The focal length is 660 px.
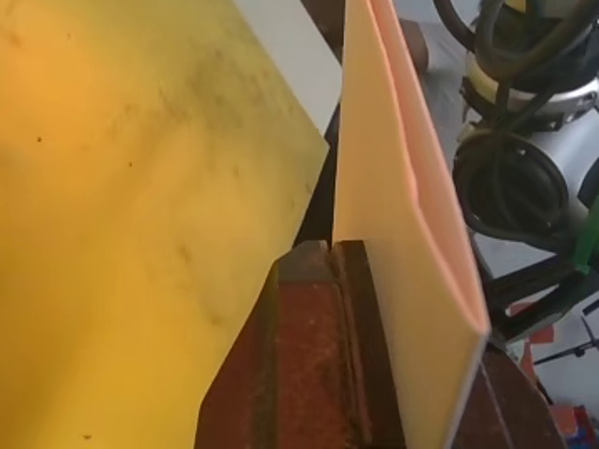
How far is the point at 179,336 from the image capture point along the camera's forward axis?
0.788 ft

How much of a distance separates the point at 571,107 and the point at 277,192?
15.9 cm

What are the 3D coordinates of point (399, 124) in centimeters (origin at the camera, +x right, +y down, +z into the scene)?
(1.0, -1.0, 6.3)

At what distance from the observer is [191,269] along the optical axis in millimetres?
265

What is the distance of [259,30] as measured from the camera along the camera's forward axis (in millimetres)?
515

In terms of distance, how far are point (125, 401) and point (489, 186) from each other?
22.1 centimetres

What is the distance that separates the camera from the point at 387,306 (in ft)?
0.219

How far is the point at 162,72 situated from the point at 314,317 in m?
0.269

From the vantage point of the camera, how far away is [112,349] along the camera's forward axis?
0.207 metres

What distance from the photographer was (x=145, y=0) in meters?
0.334

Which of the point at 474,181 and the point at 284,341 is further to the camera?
the point at 474,181

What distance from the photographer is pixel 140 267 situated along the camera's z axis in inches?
9.36

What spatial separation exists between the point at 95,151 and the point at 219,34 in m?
0.183

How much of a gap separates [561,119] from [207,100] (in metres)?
0.180

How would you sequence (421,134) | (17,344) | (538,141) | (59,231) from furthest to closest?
(538,141), (59,231), (17,344), (421,134)

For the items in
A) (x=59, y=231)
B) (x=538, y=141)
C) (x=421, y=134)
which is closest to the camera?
(x=421, y=134)

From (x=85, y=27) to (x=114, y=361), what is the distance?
0.147 meters

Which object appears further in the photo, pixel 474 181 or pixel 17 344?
pixel 474 181

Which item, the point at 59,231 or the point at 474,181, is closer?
the point at 59,231

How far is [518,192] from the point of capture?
33.9 centimetres

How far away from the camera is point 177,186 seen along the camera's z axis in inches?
11.15

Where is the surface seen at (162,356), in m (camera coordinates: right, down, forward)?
(-0.047, 0.045, 0.227)

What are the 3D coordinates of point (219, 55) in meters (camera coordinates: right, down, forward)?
(-0.047, -0.100, 0.386)
